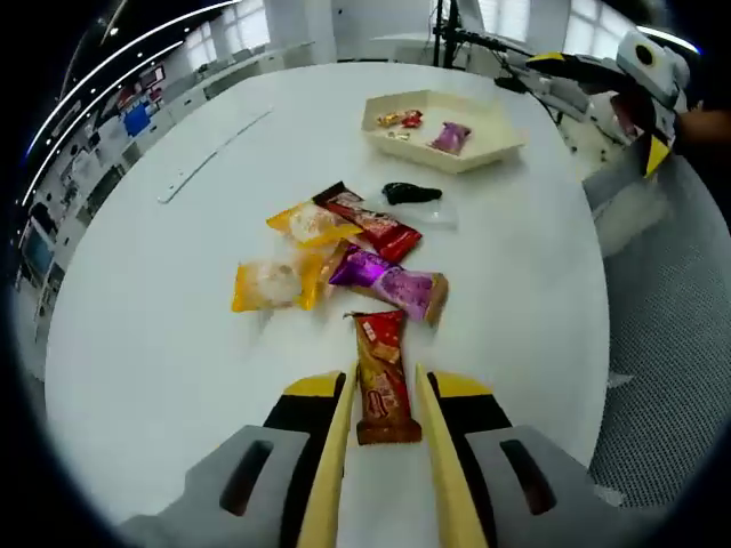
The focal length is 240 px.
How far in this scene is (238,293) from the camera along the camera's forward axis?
0.144 m

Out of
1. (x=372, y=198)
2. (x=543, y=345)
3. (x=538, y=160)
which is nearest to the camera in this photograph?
(x=543, y=345)

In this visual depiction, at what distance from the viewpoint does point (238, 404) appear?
12.7 centimetres

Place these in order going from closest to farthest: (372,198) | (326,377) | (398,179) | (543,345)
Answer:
(326,377), (543,345), (372,198), (398,179)

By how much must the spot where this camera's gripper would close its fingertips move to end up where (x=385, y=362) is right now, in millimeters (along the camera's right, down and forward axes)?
(4, 3, 10)

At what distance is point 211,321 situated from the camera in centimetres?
15.9

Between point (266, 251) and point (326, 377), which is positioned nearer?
point (326, 377)

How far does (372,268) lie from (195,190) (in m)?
0.305

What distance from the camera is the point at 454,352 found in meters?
0.145

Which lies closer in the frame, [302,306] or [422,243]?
[302,306]

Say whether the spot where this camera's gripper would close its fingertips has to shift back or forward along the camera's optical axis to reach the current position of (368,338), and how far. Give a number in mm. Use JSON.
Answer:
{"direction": "forward", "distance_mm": 19}

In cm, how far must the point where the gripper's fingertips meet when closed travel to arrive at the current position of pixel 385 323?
2.8

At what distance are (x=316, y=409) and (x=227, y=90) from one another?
1186 mm

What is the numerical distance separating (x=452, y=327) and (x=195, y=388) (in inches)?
8.01

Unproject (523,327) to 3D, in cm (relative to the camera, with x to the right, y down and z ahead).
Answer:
(10.1, 4.1, 15.0)

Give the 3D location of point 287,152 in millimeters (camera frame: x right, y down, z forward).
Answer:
(-127, -156, 274)

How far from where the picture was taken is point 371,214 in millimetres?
190

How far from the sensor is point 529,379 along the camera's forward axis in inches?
5.13

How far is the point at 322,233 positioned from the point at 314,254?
0.019 meters

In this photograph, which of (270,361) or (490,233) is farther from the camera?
(490,233)

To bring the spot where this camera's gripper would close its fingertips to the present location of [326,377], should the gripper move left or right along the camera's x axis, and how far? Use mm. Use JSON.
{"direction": "left", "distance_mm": 22}

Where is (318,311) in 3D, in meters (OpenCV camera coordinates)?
(-0.045, 0.028, 0.163)

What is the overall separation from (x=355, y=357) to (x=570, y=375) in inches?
6.29

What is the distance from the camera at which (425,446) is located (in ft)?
0.378

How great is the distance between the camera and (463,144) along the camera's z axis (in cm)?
25.7

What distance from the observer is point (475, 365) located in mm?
140

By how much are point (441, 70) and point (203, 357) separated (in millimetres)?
830
